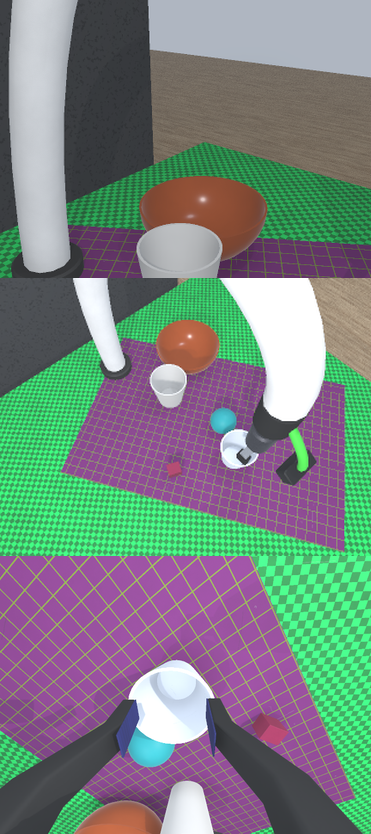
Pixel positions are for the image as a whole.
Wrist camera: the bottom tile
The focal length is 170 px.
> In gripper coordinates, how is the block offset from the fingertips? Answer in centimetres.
Right 12.5 cm; down 9.2 cm; forward 9.0 cm
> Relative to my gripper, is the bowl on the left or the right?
Left
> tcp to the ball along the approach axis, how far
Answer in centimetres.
6.1 cm
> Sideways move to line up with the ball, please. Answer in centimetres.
Left 3.6 cm
